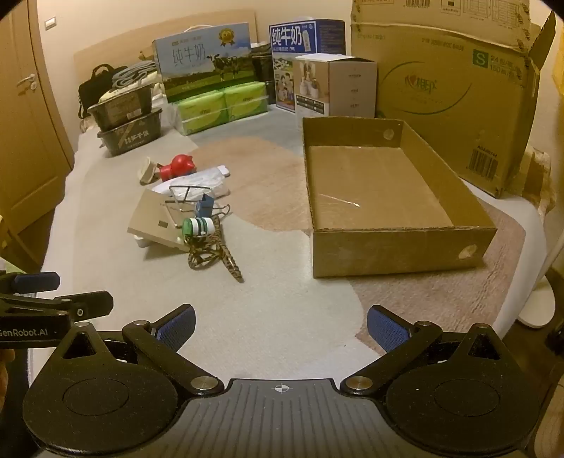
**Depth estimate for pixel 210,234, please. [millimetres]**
It's roughly 311mm from the lens.

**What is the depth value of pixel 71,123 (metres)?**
About 1.194m from the camera.

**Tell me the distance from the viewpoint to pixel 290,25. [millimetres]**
That's 502mm.

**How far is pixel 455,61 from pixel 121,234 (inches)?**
It's about 24.3in.

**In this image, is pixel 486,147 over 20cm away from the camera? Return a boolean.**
True

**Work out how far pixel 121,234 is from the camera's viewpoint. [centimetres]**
35.5cm from the camera.

